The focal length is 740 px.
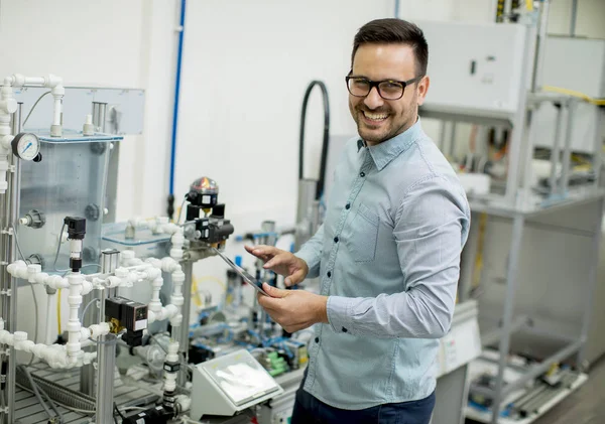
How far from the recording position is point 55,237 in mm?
1948

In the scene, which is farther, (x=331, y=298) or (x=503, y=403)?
(x=503, y=403)

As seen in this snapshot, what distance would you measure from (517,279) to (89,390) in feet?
11.4

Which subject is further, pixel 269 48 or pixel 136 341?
pixel 269 48

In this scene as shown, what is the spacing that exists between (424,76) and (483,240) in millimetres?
3361

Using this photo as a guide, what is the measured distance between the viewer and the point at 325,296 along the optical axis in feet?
5.57

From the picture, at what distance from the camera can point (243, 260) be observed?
11.1 ft

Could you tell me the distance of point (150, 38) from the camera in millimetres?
2732

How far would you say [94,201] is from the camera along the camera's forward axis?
2018mm

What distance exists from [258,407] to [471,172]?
2.62m

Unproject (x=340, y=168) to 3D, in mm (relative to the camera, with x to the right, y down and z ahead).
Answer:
(103, -118, 2002)

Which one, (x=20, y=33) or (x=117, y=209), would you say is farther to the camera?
(x=117, y=209)

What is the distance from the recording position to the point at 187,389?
7.02 ft

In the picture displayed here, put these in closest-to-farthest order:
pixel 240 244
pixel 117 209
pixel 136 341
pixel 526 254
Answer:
pixel 136 341
pixel 117 209
pixel 240 244
pixel 526 254

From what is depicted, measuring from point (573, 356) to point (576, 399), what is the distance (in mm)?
565

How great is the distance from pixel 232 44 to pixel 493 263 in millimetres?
2583

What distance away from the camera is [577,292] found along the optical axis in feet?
15.5

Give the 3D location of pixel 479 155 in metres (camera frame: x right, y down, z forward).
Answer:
(1.11, -0.35, 4.60)

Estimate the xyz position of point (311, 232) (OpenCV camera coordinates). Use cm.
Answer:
(3, 8, 294)

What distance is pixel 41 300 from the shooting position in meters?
2.43

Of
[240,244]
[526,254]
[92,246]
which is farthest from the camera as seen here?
[526,254]

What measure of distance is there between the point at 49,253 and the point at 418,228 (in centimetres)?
98

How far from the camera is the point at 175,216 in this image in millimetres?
3014
